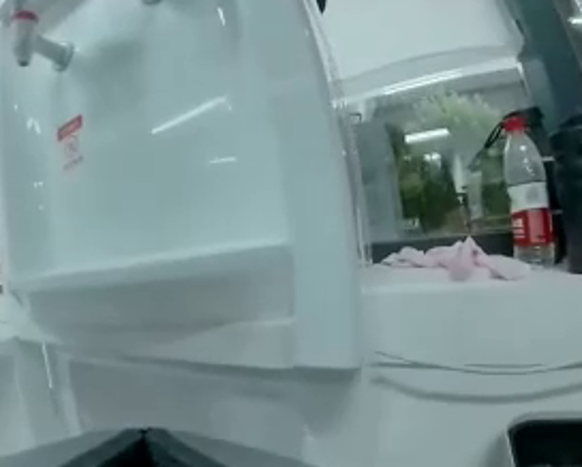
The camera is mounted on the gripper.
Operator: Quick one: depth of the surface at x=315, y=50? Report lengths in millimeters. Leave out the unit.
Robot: 146
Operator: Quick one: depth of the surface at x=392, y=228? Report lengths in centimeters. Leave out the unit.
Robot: 85.6
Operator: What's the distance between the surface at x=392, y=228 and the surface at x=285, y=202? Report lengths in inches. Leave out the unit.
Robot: 29.6
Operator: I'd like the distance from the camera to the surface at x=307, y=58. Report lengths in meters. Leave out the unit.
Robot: 0.145
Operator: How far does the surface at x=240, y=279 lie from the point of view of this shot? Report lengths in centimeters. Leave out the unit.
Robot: 14.4
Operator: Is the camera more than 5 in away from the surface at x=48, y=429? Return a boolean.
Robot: True
